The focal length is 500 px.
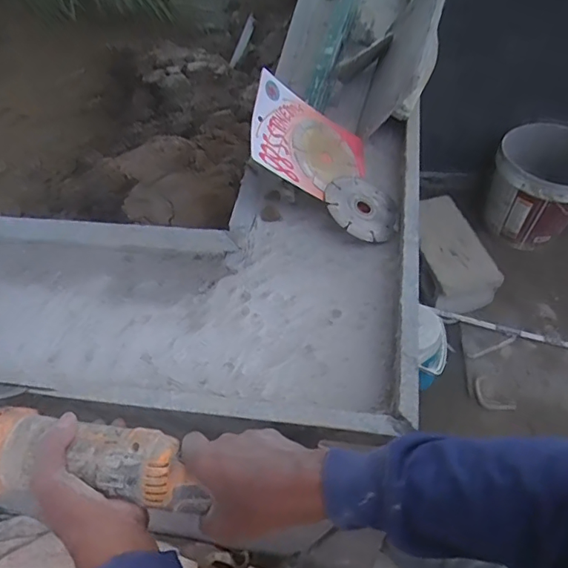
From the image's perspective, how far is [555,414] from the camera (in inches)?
52.49

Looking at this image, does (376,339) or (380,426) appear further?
(376,339)

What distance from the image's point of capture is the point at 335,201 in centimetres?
59.9

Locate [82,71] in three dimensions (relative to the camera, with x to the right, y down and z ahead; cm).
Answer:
(-33.3, -35.1, 83.4)

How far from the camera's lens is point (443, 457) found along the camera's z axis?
0.366 metres

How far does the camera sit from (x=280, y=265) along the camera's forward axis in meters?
0.598

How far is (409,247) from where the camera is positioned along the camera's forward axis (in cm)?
55.8

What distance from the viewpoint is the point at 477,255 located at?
1482mm

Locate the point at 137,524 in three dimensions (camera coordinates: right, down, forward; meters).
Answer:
(-0.120, 0.198, 0.414)

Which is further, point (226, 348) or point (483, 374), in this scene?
point (483, 374)

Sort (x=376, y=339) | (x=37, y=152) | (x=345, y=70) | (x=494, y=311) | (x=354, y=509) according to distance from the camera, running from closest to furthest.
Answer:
(x=354, y=509)
(x=376, y=339)
(x=345, y=70)
(x=37, y=152)
(x=494, y=311)

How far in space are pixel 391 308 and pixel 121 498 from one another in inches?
12.80

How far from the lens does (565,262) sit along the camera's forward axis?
1586mm

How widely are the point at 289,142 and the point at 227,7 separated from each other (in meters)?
0.619

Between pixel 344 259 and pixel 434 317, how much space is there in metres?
0.897

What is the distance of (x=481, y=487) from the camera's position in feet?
1.127

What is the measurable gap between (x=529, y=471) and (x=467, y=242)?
4.068ft

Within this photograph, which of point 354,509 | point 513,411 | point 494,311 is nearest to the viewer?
point 354,509

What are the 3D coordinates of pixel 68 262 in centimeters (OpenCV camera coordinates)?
(-26.3, -2.6, 61.7)

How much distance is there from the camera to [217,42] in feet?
3.547

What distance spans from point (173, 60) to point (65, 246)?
1.254 ft

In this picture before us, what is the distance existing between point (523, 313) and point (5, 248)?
136.9 cm

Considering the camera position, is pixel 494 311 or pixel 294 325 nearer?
pixel 294 325
